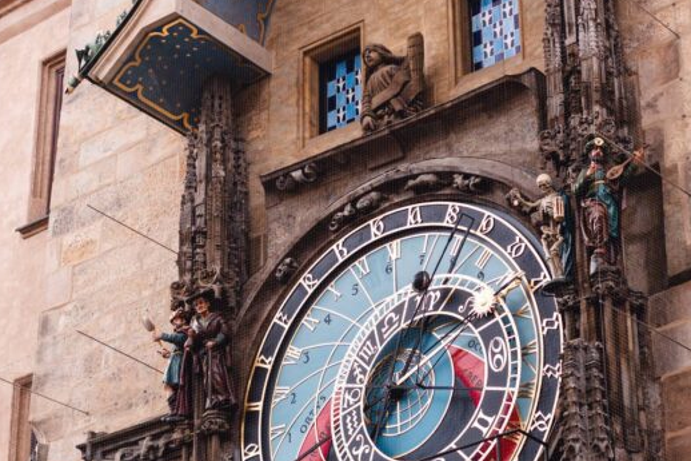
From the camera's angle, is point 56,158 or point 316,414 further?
point 56,158

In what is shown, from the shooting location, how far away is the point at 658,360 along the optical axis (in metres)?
11.9

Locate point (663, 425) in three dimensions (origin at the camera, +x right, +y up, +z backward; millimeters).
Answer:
(1669, -1021, -11732)

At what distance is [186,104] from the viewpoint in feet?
49.0

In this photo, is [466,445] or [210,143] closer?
[466,445]

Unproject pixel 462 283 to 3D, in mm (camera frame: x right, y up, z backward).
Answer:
(665, -304, -12751)

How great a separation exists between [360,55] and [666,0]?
235cm

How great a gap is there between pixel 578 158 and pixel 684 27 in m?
1.12

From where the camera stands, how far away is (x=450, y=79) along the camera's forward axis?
540 inches

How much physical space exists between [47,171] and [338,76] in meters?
3.69

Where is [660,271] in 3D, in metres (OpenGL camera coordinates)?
(1.72, -0.23, -12.19)

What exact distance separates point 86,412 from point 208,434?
5.37 feet

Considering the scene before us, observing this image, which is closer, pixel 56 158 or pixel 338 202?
pixel 338 202

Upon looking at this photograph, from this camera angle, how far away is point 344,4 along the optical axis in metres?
14.7

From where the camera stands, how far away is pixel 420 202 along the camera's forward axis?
1319 centimetres

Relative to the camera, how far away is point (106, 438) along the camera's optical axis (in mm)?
14327

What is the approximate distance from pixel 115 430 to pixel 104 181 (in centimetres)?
221

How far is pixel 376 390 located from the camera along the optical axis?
12.8 meters

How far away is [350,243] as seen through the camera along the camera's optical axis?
1348 centimetres

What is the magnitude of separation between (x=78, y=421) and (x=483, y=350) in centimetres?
346

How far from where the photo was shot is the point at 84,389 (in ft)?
48.8
